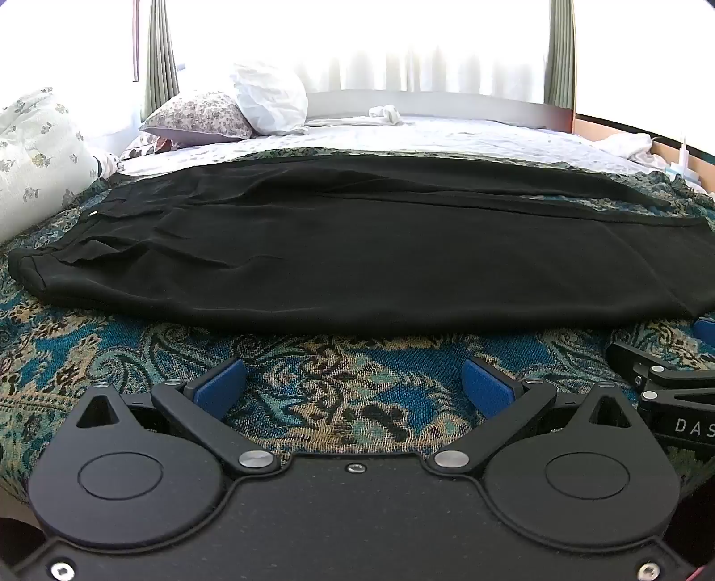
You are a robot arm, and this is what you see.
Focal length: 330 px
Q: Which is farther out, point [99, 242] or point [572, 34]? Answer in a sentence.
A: Seen from the camera, of point [99, 242] and point [572, 34] the further one is point [572, 34].
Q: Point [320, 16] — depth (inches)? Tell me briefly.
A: The photo places point [320, 16] at a depth of 51.6 inches.
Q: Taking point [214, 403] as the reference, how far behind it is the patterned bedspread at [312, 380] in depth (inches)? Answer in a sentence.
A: Subtracting the depth of point [214, 403] from that of the patterned bedspread at [312, 380] gives 1.5 inches.
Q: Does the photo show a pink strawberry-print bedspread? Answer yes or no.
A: No
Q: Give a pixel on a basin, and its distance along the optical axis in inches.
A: This image doesn't seem to have a basin in it.
